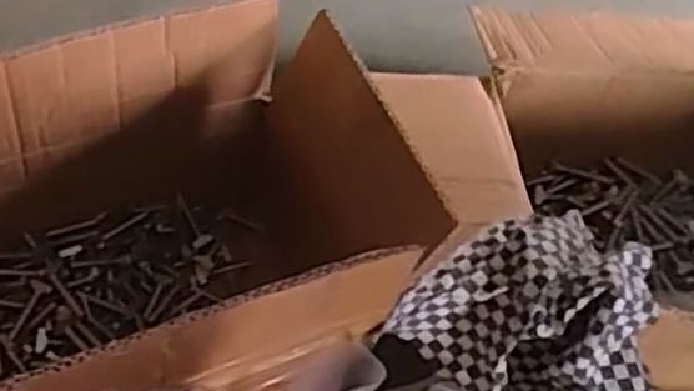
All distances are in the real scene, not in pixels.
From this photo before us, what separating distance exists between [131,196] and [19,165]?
0.438 feet

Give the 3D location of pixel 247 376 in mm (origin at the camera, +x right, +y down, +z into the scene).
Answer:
(-69, 122, 592)

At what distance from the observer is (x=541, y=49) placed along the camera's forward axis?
81.7cm

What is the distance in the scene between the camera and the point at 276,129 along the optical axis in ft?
2.45

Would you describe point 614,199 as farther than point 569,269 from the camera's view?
Yes

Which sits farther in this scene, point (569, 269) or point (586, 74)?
point (586, 74)

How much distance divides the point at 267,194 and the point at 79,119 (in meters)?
0.21

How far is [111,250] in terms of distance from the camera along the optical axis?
773mm

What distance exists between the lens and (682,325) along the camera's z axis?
2.167 ft

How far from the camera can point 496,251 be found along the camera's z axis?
24.96 inches

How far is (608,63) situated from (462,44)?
0.31 meters

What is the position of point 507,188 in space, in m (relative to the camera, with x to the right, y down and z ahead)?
(0.126, -0.007, 0.708)

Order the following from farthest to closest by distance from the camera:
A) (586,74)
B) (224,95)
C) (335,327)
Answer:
(586,74)
(224,95)
(335,327)

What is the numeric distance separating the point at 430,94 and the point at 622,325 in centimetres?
24.1

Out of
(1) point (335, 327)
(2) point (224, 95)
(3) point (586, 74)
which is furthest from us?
(3) point (586, 74)

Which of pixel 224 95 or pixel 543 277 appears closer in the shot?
pixel 543 277

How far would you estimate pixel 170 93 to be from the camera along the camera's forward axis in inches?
27.46

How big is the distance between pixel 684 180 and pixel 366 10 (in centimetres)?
43.8

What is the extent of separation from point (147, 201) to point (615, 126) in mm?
461

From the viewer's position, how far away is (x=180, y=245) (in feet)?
2.60

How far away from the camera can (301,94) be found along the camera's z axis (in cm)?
70.3

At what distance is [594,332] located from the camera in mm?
613

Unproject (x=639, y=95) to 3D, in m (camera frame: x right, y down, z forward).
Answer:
(0.274, -0.096, 0.842)
